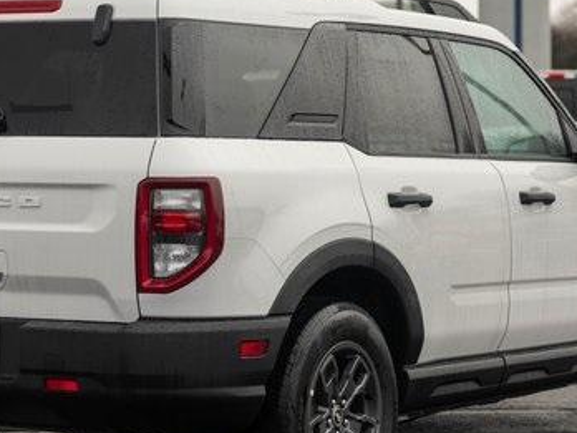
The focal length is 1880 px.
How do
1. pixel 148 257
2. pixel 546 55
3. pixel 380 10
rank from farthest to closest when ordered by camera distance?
1. pixel 546 55
2. pixel 380 10
3. pixel 148 257

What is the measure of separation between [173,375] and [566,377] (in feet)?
8.39

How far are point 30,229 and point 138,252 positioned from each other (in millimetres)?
426

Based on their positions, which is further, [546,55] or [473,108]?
[546,55]

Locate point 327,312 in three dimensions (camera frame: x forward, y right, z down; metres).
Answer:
(6.43, 0.13, 0.33)

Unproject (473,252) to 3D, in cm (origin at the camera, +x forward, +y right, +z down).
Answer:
(722, 71, 14)

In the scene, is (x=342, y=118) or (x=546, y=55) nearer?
(x=342, y=118)

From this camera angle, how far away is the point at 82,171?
6014 millimetres

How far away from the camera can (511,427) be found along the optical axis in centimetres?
908

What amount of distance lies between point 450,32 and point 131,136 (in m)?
1.95

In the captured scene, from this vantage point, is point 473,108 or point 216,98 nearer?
point 216,98

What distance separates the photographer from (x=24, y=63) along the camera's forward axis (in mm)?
6296

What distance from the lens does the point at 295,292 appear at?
20.3ft

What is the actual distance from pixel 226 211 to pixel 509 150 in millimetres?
2082

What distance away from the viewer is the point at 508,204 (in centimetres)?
743

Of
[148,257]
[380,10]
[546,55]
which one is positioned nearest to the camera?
[148,257]

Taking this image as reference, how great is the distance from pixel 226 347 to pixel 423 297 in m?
1.20

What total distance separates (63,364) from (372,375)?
4.04 feet

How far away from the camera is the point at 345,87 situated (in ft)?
22.1

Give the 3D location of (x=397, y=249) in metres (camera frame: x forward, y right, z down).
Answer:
(6.75, 0.39, 0.12)

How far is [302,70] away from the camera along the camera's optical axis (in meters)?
6.54

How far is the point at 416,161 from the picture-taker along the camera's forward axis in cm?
695

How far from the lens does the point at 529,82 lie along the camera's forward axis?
802 cm
